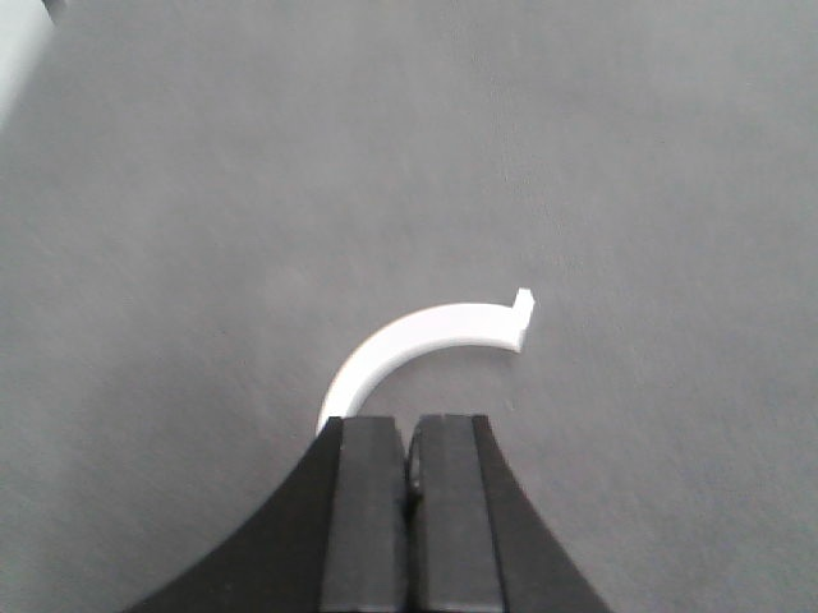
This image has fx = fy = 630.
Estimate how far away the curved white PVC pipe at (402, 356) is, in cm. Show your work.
Physical span ≈ 14.0 cm
Edges: (330, 386), (533, 304)
Apparent span = sqrt((533 - 330)^2 + (386 - 304)^2) = 219 px
Distance = focal length * physical span / apparent span = 630 * 14.0 / 219 = 40.3 cm
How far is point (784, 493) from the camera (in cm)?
34.2
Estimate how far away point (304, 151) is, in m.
0.486
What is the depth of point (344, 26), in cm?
58.2
